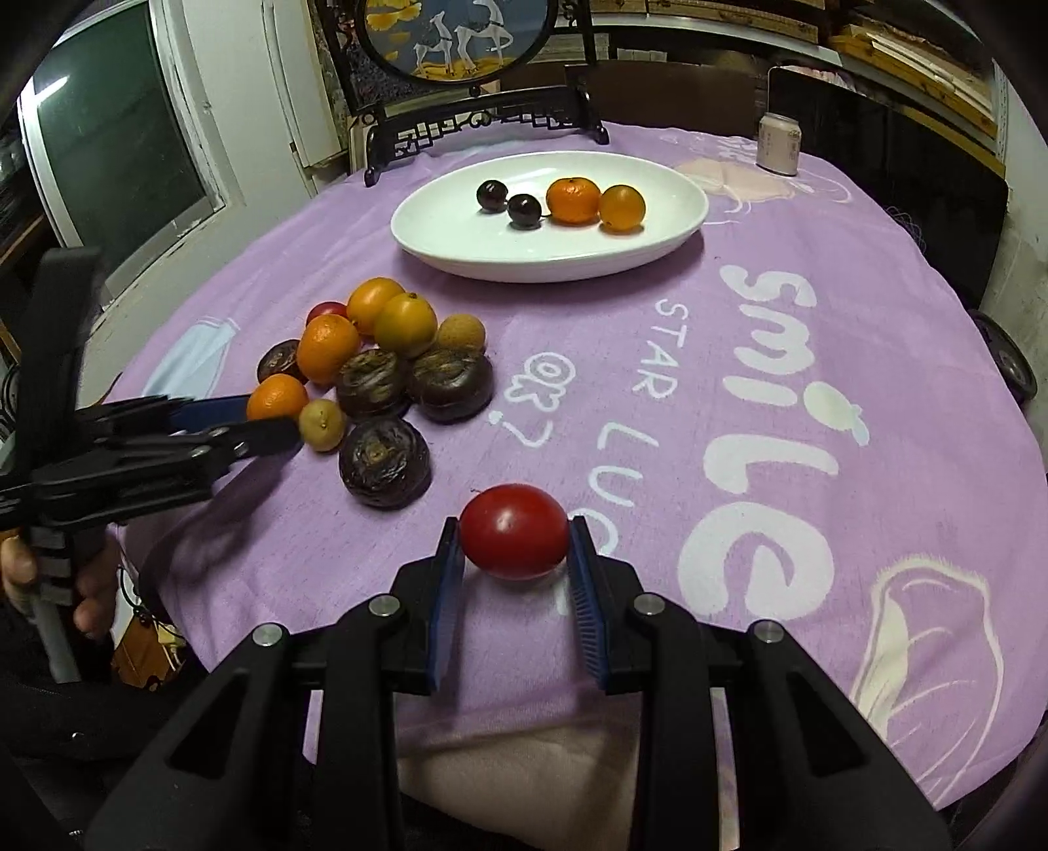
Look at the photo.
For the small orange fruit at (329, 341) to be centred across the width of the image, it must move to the right.
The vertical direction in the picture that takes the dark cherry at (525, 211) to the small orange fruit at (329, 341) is down.
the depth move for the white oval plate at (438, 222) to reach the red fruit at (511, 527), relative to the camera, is closer
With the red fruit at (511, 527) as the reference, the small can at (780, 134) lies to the right in the picture.
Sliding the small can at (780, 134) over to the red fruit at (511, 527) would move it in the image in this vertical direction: down.
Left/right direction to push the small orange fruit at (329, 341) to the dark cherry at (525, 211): right.
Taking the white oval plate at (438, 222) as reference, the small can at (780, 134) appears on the right side in the photo.
